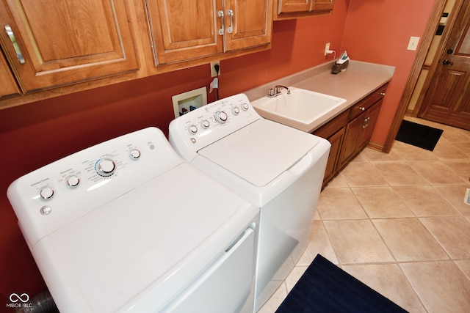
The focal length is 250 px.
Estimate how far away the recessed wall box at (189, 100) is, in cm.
153.6
